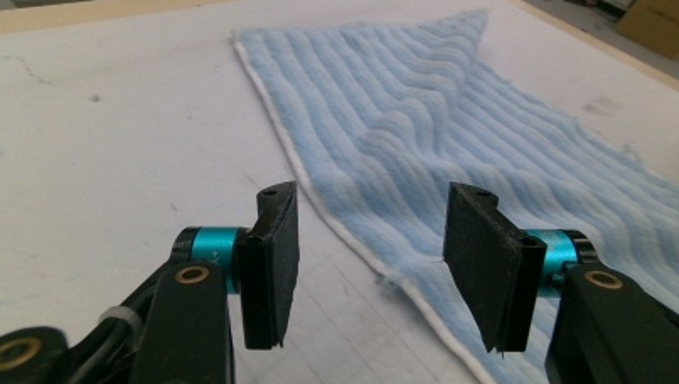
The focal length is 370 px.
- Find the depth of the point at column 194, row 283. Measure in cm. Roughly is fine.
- It's roughly 6 centimeters from the lens.
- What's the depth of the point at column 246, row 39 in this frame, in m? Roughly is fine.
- It's about 0.30 meters away.
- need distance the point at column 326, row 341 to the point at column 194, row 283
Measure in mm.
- roughly 107 millimeters
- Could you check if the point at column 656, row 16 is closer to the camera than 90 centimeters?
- No.
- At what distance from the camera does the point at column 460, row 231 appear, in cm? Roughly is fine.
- The camera is 10 centimeters from the point at column 460, row 231.
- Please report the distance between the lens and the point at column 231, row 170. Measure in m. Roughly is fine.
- It's about 0.21 meters away.
